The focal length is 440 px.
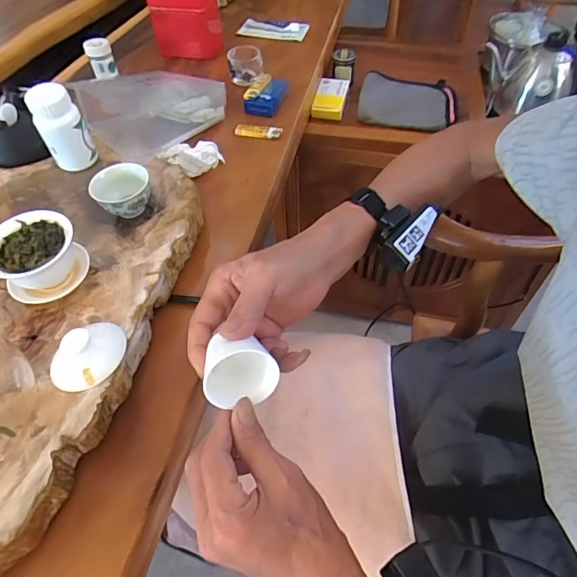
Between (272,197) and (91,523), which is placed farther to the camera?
(272,197)

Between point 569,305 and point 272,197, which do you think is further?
point 272,197

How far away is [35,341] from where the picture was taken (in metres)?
0.47

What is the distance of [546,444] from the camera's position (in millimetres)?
381

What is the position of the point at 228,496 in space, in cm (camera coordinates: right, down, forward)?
(-3.8, 13.1, 27.9)

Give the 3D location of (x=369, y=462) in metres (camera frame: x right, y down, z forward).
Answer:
(0.096, 0.207, 0.526)

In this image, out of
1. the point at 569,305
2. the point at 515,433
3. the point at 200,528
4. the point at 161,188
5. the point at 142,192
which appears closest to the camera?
the point at 200,528

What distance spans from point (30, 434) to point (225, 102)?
1.954ft

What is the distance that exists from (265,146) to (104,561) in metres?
0.59

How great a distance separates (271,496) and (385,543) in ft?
0.83

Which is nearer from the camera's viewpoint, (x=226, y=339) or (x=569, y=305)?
(x=226, y=339)

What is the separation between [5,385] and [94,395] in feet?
0.30

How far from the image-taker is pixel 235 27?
3.341 feet

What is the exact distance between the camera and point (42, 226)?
0.48 metres

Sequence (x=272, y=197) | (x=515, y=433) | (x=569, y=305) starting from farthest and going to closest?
(x=272, y=197) > (x=515, y=433) > (x=569, y=305)

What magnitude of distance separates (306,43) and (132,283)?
72.0cm

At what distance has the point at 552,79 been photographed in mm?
780

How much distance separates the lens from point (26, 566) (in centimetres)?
37.3

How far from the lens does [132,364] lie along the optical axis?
0.46 m

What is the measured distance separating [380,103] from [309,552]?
0.82 meters

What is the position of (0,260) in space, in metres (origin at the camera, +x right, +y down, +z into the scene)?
(-0.297, -0.029, 0.456)

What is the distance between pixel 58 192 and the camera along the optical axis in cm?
61.6

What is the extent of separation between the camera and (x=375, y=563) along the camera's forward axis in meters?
0.46
